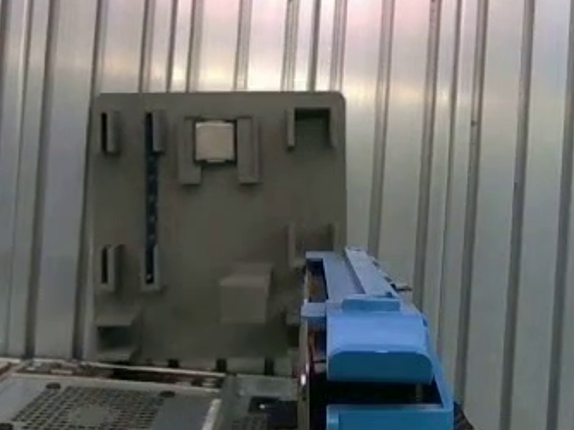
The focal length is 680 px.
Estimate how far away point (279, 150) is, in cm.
56.1
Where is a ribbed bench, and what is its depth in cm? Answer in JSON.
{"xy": [542, 178], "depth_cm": 57.5}
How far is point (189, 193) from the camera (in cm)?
56.0
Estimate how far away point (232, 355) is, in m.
0.561
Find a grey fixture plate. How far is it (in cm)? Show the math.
Pixel: (217, 212)
Opposite edges: (215, 93), (215, 367)
Size in pixels = 367 - 93 = 274 px
Actual size ~ 22.5 cm
Distance from the camera = focal length * actual size / size in pixels = 680 * 22.5 / 274 = 55.8 cm
